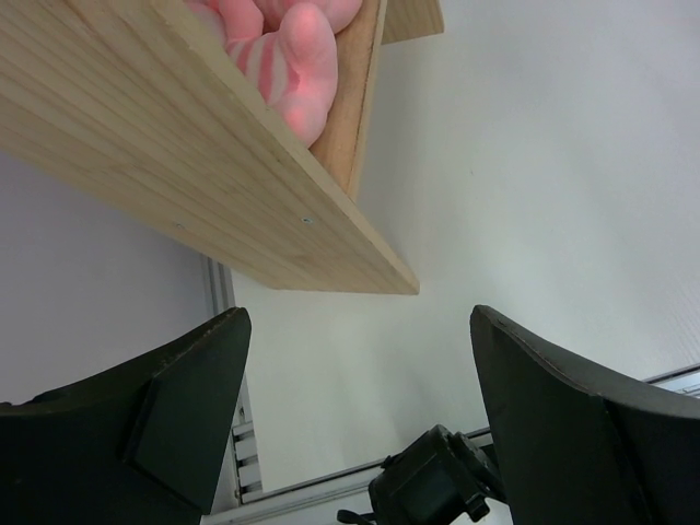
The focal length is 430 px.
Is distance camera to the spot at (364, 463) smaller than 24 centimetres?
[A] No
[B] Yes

A

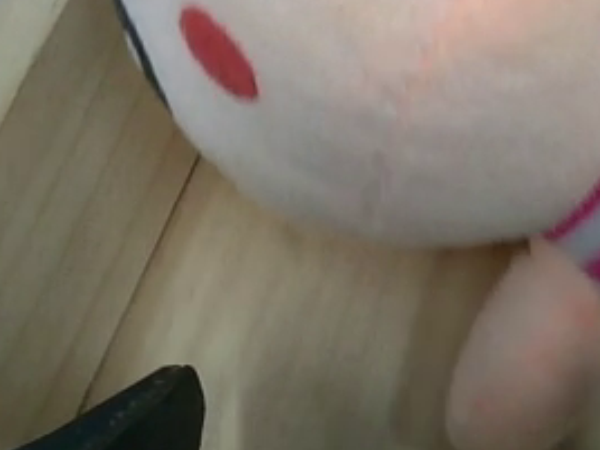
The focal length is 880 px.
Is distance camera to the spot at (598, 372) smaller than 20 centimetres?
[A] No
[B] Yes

B

